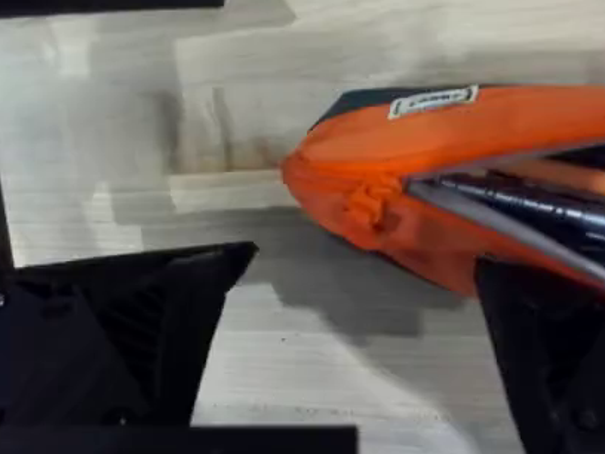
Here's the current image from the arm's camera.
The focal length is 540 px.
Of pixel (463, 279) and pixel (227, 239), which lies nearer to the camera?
pixel (463, 279)
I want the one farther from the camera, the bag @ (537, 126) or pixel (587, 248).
pixel (587, 248)
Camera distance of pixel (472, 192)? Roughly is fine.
23 centimeters
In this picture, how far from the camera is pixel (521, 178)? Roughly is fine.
22 centimeters
